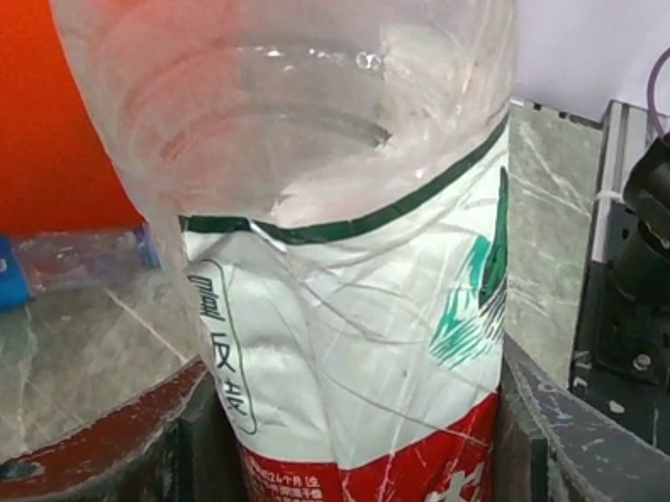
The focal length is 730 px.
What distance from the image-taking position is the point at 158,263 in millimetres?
563

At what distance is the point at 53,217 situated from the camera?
54.7 cm

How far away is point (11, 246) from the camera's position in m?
0.507

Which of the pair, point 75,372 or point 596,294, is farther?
point 596,294

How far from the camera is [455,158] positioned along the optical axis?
8.1 cm

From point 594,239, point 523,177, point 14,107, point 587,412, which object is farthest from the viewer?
point 523,177

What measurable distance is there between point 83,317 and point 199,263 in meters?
0.467

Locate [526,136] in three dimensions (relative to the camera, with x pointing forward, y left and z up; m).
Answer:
(0.738, -0.198, 0.118)

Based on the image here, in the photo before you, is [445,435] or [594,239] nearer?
[445,435]

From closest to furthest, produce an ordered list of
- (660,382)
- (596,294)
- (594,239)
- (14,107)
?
1. (14,107)
2. (660,382)
3. (596,294)
4. (594,239)

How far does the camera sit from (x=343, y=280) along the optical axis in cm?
8.3

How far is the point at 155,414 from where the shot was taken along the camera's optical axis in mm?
98

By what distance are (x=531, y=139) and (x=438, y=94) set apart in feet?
2.261

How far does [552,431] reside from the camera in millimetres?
87

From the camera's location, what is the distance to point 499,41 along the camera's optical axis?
0.269ft

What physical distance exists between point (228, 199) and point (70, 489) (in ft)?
0.104

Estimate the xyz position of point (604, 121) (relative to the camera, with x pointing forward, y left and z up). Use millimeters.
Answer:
(802, -306, 147)

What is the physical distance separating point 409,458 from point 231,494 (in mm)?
31

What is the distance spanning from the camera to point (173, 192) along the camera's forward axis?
0.080 metres

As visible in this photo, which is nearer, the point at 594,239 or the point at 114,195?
the point at 114,195

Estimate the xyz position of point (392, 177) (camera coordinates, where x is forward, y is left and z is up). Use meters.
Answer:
(0.078, -0.006, 0.008)

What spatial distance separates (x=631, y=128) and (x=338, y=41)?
775mm

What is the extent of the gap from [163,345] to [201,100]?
18.02 inches
